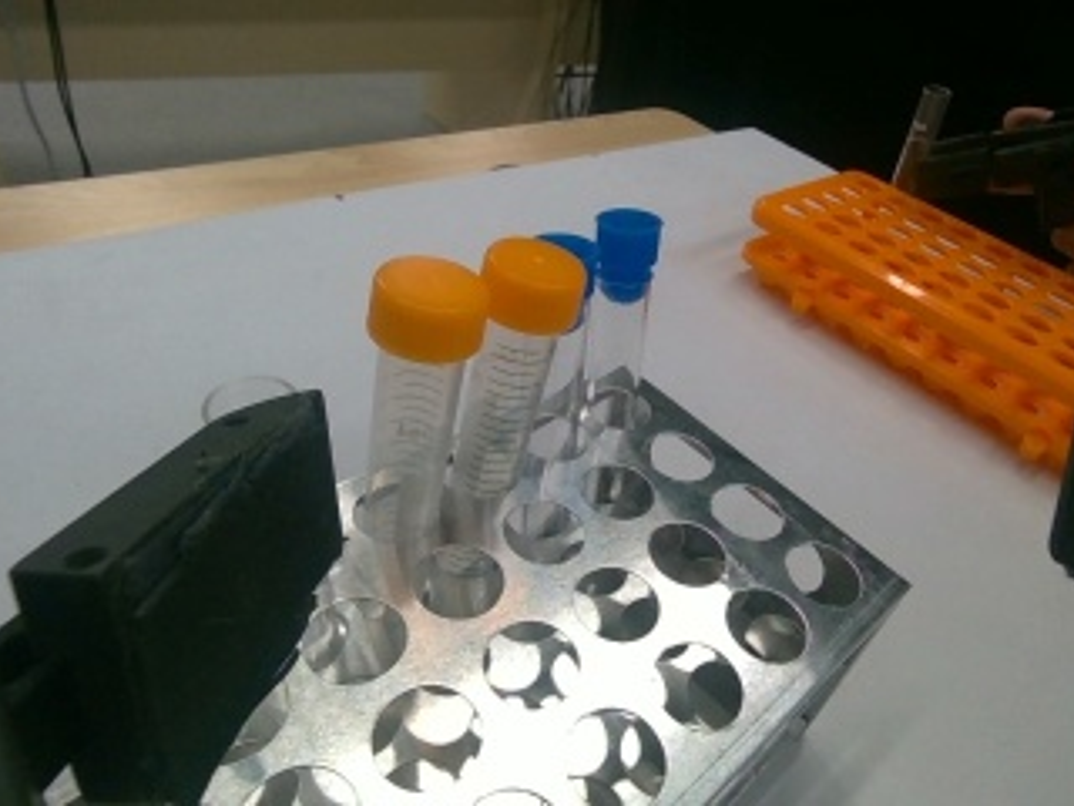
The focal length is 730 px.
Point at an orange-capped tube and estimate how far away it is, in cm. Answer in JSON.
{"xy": [427, 317], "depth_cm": 12.6}
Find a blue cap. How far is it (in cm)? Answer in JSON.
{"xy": [629, 226], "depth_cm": 17.5}
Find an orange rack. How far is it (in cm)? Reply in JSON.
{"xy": [1005, 334], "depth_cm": 34.6}
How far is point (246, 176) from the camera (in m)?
0.454
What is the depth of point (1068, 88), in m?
0.956
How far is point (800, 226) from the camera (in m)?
0.397
